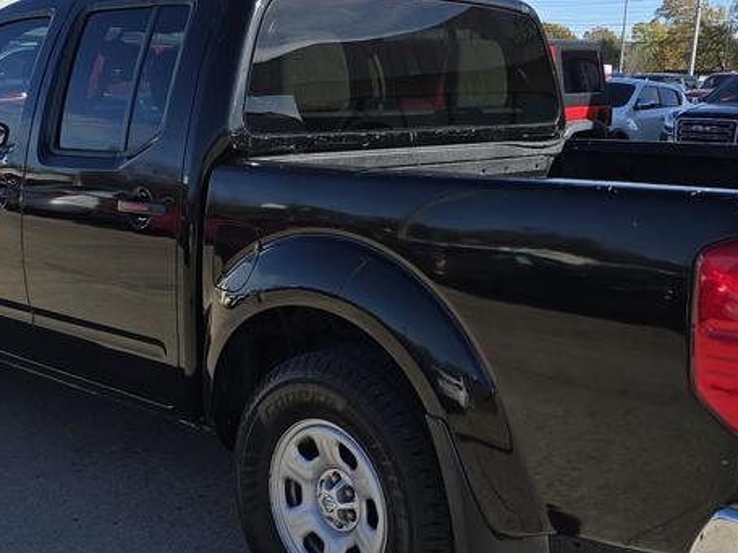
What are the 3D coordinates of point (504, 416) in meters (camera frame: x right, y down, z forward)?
(0.32, 0.33, 2.70)

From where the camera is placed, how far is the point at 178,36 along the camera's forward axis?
3726 mm

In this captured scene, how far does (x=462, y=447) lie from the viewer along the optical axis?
277 centimetres

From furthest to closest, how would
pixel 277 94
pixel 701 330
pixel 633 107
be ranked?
pixel 633 107
pixel 277 94
pixel 701 330

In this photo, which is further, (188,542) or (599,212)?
(188,542)

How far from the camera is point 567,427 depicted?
261 centimetres

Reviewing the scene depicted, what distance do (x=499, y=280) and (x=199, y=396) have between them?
1.39m

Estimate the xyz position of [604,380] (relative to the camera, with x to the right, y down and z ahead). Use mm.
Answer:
(524, 232, 2509)

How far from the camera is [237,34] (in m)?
3.57

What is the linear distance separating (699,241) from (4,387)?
4.13 meters

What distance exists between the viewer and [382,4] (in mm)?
3993

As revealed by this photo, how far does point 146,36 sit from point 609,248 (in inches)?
79.9

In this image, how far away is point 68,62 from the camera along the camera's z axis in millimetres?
4100

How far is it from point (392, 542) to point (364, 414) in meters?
0.34

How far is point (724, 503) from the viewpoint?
244cm

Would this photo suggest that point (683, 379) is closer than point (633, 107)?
Yes

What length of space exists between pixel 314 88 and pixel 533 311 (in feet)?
4.83

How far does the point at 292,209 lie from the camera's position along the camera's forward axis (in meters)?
3.22

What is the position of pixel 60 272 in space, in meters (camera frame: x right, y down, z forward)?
(-1.10, -0.01, 4.03)

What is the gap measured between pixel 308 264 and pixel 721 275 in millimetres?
1194

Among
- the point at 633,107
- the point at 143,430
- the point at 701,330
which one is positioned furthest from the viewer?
the point at 633,107

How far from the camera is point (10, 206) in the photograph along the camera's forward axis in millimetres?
4208

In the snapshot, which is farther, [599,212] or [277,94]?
[277,94]
